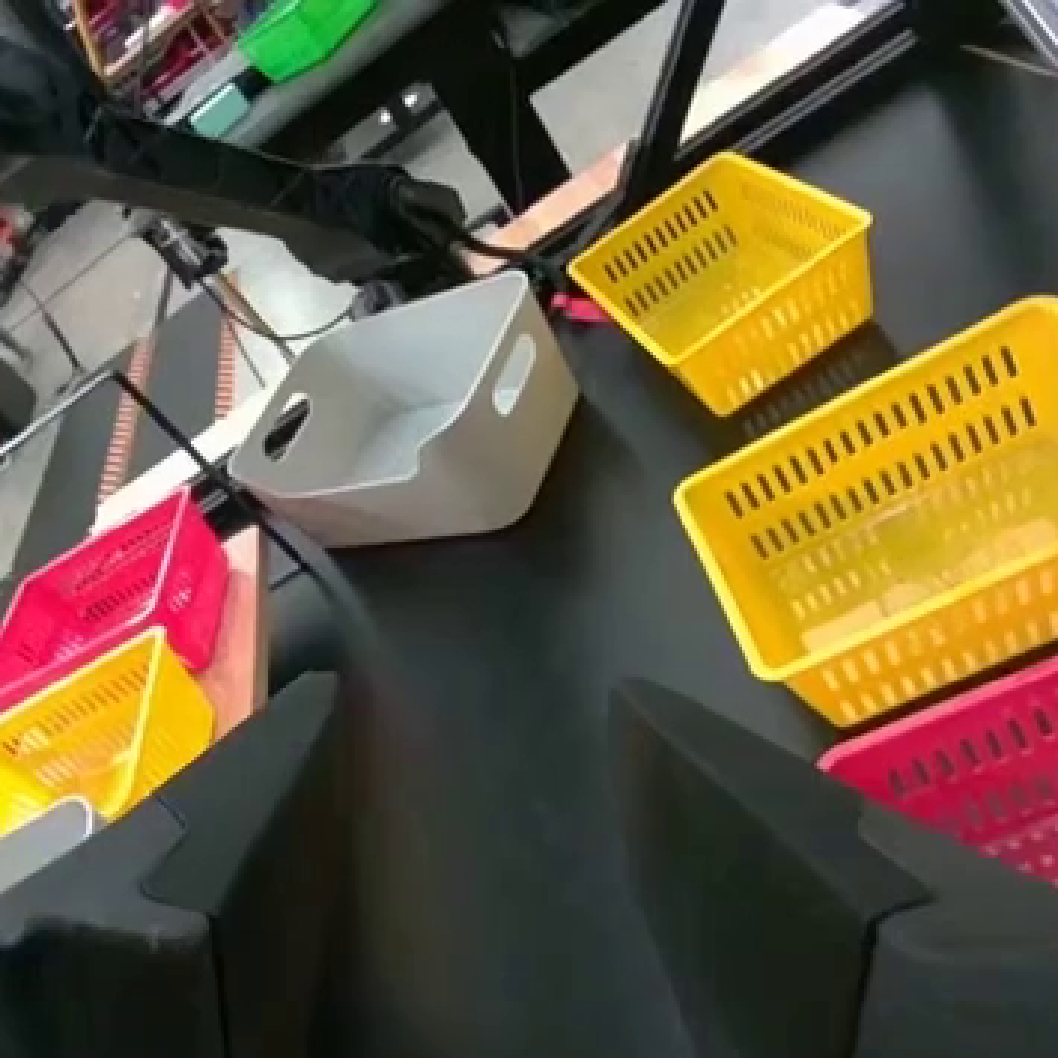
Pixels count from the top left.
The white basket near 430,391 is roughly 21.9 cm across.
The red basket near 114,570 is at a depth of 62.6 cm.
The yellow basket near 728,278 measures 13.8 cm across.
